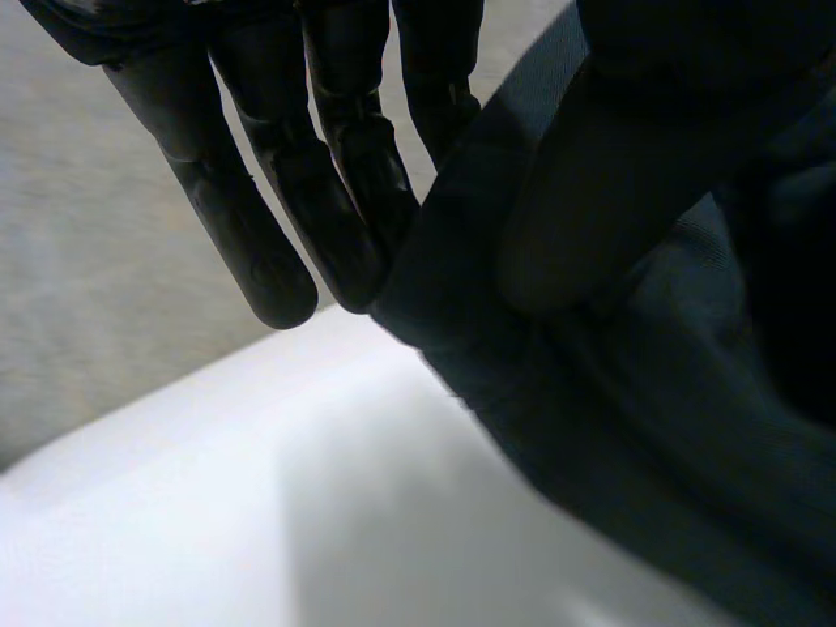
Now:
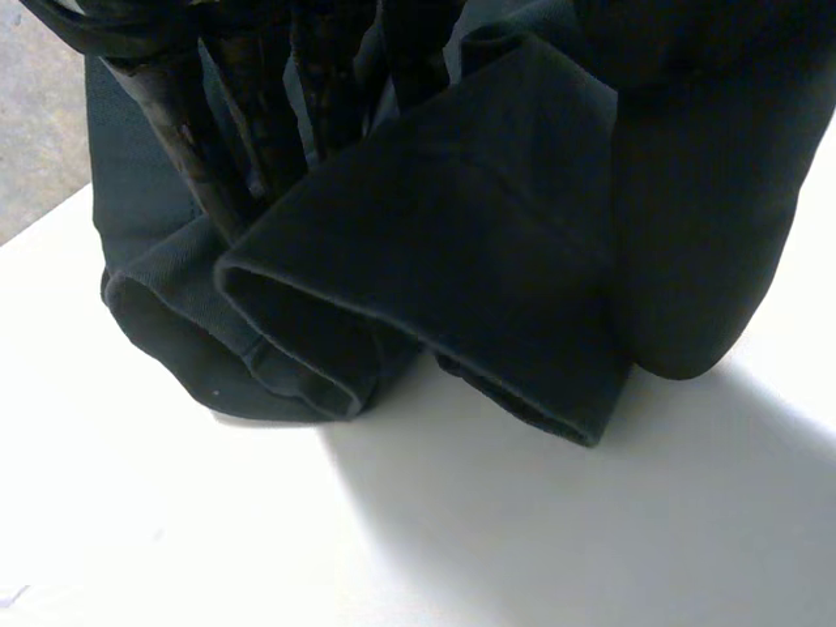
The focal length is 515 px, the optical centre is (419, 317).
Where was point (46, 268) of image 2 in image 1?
[176, 460]
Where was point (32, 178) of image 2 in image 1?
[185, 336]
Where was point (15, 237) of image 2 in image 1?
[145, 397]
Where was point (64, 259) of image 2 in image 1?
[201, 453]
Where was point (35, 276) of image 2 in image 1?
[161, 469]
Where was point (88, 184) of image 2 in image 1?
[239, 350]
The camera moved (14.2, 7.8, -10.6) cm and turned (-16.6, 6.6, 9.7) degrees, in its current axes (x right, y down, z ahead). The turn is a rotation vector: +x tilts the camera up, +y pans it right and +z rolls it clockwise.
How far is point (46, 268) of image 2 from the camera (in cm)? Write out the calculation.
Same point in image 1: (176, 460)
Lens distortion: small
Corrected for the turn = (176, 460) rotated by (16.6, -6.6, -9.7) degrees = (129, 356)
Parallax in y = 356 - 268 = 88 px
Pixels from centre = 356 - 317 = 39 px
Depth = (focal length * move down - pixels from centre * move ahead) / parallax = (515 * 7.8 - 39 * (-10.6)) / 88 = (4017 - (-413.4)) / 88 = 4430.4 / 88 = 50.3 cm
